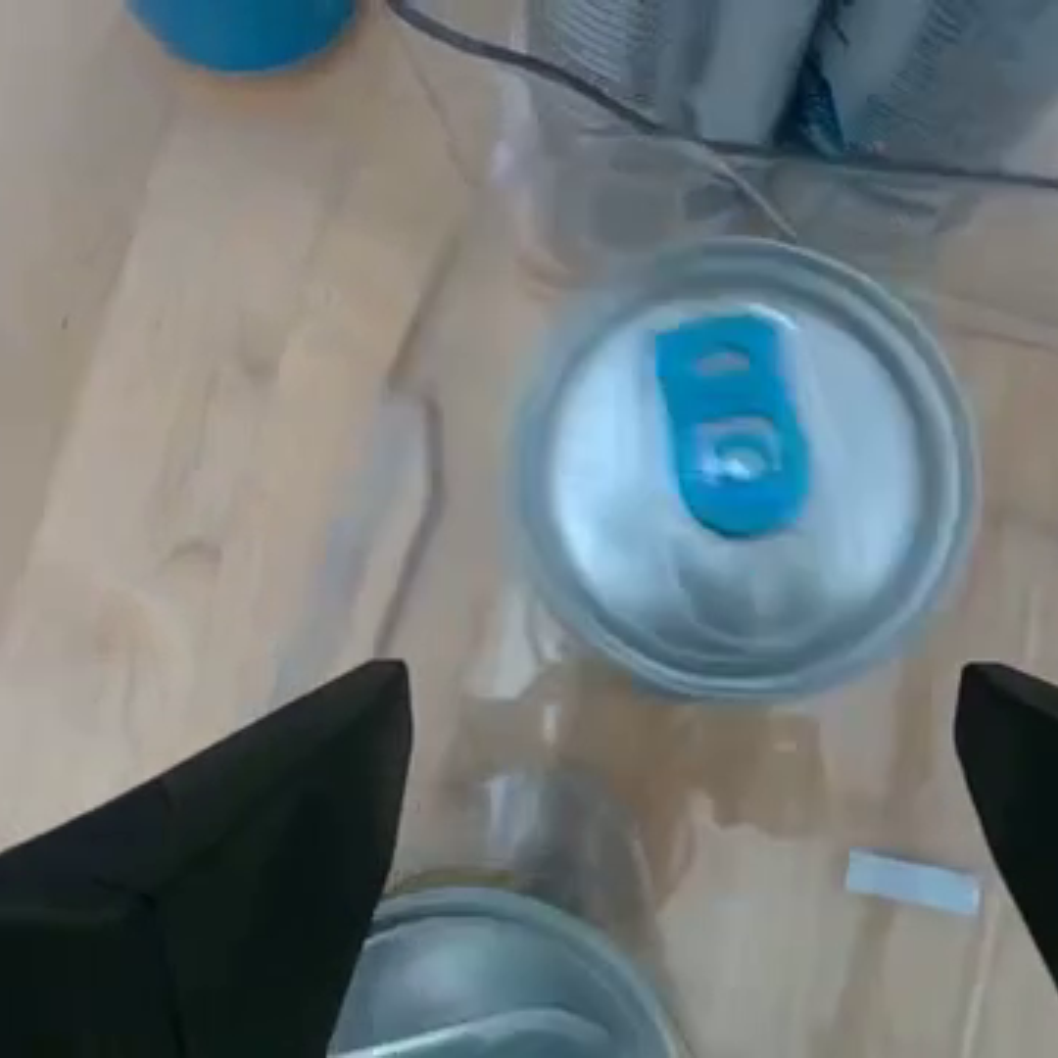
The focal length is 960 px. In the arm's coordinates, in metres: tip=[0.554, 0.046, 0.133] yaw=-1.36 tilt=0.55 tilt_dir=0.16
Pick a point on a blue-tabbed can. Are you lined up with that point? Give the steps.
Blue-tabbed can: pixel (742, 468)
Where the gripper would land: (704, 703)
Error right in the image ≈ 0.003 m
Error up in the image ≈ 0.025 m
Image right, in the arm's axes = (cos(yaw), sin(yaw)) = (cos(-1.36), sin(-1.36)) = (0.209, -0.978)
Image up, in the arm's axes = (-sin(yaw), cos(yaw)) = (0.978, 0.209)
Move = error right · image right + error up · image up = 0.003 · (0.209, -0.978) + 0.025 · (0.978, 0.209) = (0.025, 0.002) m
New position = tip + move = (0.554, 0.046) + (0.025, 0.002) = (0.579, 0.048) m
Distance to move = √(0.025² + 0.002²) = 0.025 m
Lined up (within 0.02 m)? 0.025 ≥ 0.02, so no
